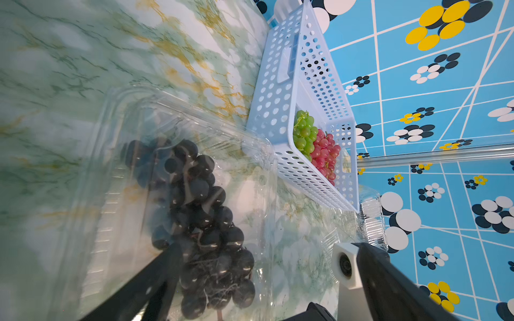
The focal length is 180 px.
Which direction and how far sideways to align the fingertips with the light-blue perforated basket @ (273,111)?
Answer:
Probably 1.0 cm right.
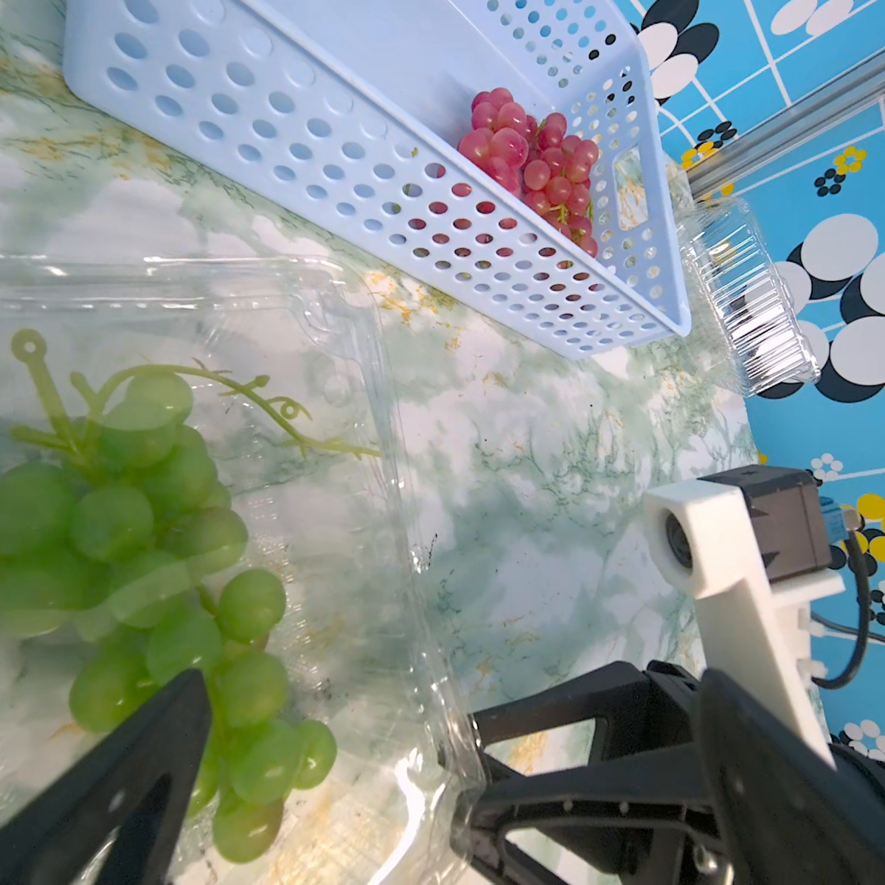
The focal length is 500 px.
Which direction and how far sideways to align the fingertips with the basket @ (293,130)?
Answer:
Probably 5.6 cm left.
